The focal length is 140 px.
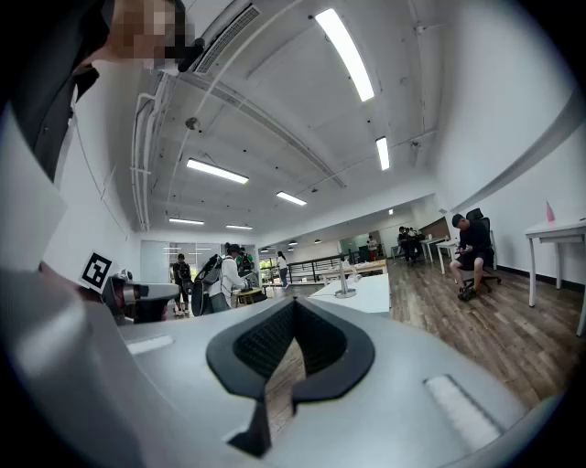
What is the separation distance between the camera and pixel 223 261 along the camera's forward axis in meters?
1.633

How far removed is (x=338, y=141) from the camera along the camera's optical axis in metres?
2.760

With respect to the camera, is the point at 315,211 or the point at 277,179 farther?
the point at 315,211

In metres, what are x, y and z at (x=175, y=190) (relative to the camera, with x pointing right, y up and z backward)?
(-3.894, 1.307, -3.499)

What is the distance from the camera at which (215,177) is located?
137.94 inches

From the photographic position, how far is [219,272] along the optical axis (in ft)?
5.174

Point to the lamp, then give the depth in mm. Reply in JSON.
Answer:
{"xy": [344, 280], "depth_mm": 908}

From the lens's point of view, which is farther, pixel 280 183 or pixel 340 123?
pixel 280 183

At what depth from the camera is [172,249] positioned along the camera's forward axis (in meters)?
4.330

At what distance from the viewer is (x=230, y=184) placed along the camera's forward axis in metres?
3.957

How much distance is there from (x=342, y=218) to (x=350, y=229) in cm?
135.4

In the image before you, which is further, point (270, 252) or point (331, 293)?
point (270, 252)

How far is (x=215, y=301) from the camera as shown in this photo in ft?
4.731

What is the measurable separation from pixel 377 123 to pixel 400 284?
374.7cm

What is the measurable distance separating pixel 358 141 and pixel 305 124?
1.384 metres

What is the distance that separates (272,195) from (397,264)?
20.776 ft

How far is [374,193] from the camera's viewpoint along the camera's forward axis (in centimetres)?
416.4

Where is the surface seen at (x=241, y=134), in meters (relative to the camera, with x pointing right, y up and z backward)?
(-1.112, 1.963, -2.352)
